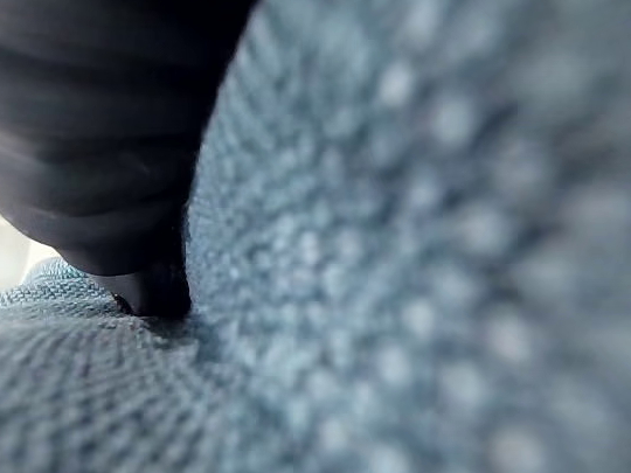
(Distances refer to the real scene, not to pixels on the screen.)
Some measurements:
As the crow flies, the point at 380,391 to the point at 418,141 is 2.2 centimeters.
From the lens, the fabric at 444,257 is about 3.0 centimeters away.
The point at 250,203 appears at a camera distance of 4.6 centimeters.
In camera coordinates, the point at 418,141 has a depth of 3.1 centimeters.
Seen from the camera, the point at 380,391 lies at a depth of 3.1 centimeters.
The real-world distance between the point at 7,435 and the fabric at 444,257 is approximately 3.9 centimeters.
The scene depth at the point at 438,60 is 2.9 centimeters.
